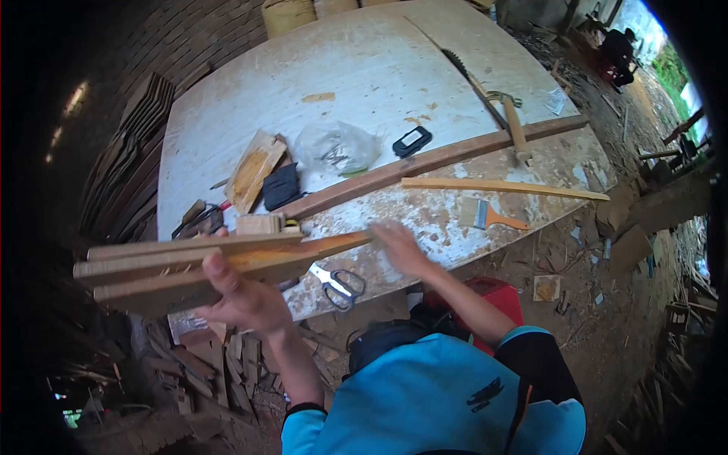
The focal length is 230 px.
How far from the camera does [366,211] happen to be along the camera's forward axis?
0.551 metres

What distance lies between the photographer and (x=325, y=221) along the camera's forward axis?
0.560 meters

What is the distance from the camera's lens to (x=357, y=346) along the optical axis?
16.64 inches

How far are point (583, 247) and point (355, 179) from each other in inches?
74.39

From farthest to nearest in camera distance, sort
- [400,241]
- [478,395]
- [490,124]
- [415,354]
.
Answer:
[490,124] > [400,241] > [415,354] > [478,395]

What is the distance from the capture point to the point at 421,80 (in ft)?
2.044

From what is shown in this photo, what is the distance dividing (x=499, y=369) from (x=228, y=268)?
289mm

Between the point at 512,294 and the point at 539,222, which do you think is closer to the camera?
the point at 539,222

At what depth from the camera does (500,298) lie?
0.692m

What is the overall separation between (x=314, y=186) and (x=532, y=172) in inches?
24.03

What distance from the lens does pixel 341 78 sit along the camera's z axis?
651mm

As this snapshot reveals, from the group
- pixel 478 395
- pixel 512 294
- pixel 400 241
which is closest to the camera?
pixel 478 395

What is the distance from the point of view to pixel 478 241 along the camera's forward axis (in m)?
0.505

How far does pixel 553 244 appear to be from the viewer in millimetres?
1212

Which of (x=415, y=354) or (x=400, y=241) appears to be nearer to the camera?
(x=415, y=354)

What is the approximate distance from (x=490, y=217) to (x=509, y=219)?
2.11 inches

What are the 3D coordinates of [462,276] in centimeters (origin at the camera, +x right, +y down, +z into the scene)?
(55.3, 24.5, 127.4)

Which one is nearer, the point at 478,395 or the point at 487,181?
the point at 478,395

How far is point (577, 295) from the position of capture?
116.3 cm

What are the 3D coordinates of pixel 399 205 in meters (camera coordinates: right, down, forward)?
(0.072, -0.068, 0.542)

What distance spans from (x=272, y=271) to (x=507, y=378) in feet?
0.901

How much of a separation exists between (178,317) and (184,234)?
1.050 feet

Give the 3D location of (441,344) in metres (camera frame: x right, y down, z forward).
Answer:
(0.115, 0.171, 0.324)
